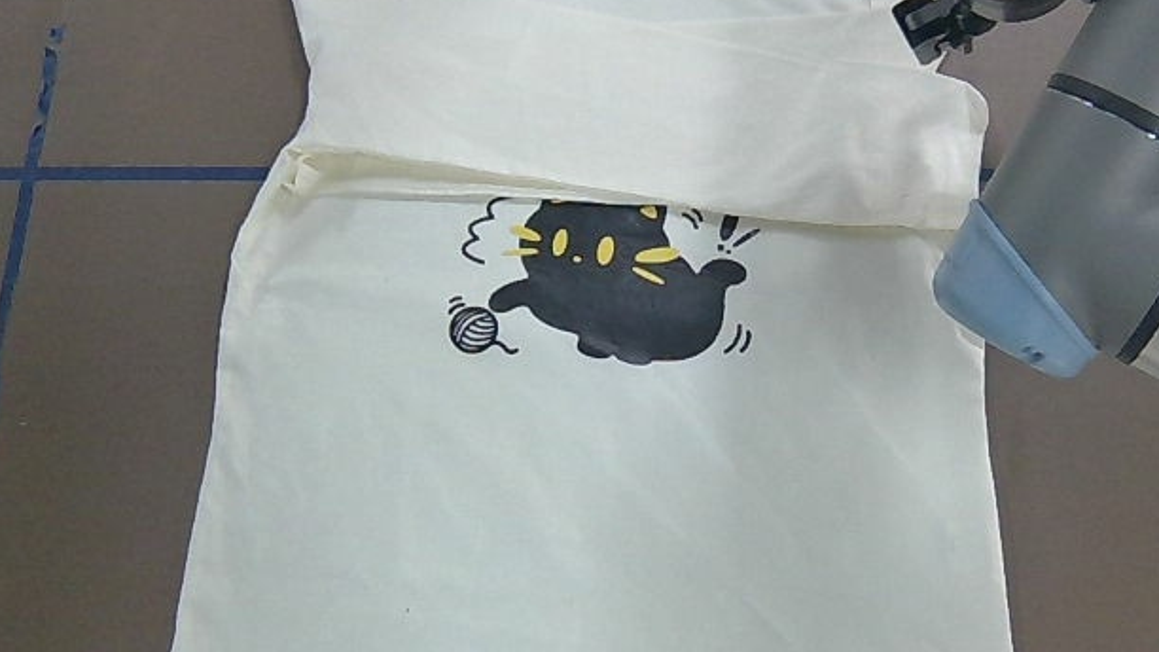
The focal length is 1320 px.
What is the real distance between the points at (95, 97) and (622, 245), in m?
0.381
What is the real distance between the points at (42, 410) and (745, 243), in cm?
46.0
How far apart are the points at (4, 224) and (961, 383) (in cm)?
64.0
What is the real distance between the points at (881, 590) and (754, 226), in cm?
25.2
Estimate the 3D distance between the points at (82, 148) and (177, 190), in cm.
7.3
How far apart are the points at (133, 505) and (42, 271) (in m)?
0.174
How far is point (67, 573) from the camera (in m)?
0.797
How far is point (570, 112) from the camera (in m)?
0.906
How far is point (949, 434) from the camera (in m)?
0.832
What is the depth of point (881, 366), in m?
0.850
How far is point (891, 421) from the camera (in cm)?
83.7
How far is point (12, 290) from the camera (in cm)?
86.1
